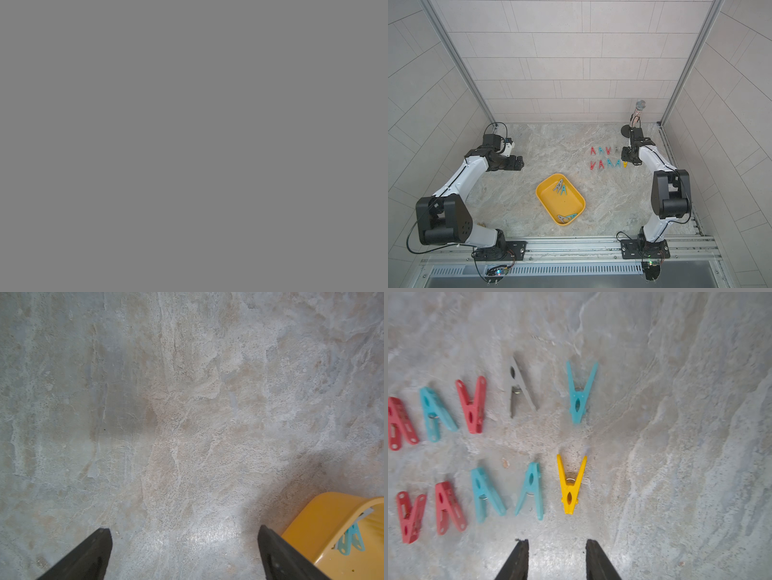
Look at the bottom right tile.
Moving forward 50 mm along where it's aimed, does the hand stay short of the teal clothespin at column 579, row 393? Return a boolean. true
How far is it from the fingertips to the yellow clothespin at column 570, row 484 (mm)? 74 mm
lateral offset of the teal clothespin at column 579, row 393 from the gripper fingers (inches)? 0.8 in to the right
